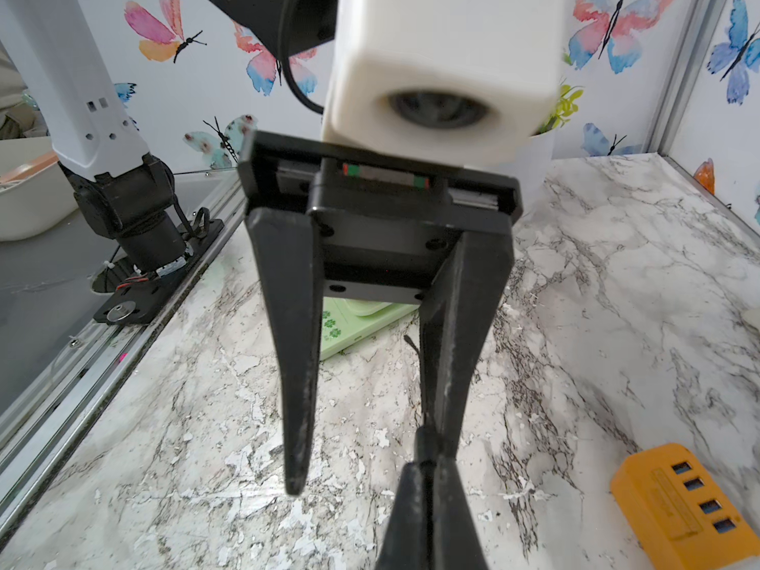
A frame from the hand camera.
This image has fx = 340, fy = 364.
Lining the jaws up with the orange power strip at [695, 535] requires a translation of 157 mm right and 119 mm down.
The approach depth from the fingertips to the orange power strip at [695, 535] is about 55 mm.
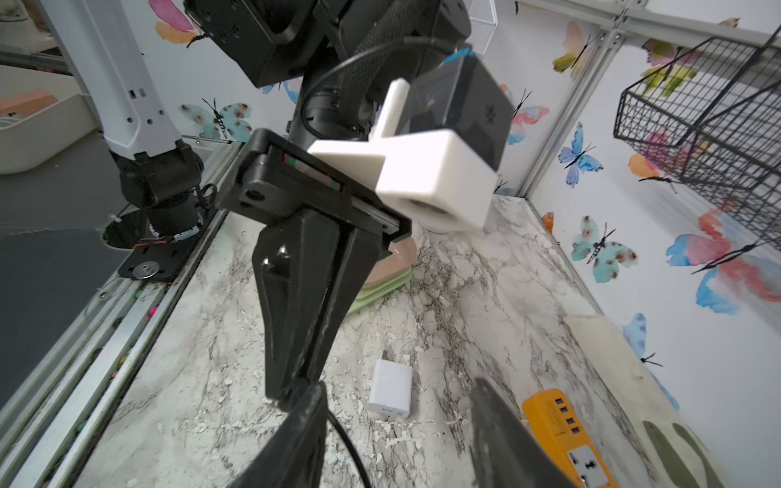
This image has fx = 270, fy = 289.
Lining the jaws up with the orange power strip at [565, 443] requires a translation of 202 mm right and 252 mm down.
The approach depth from the fingertips to the orange power strip at [565, 443] is about 128 mm.
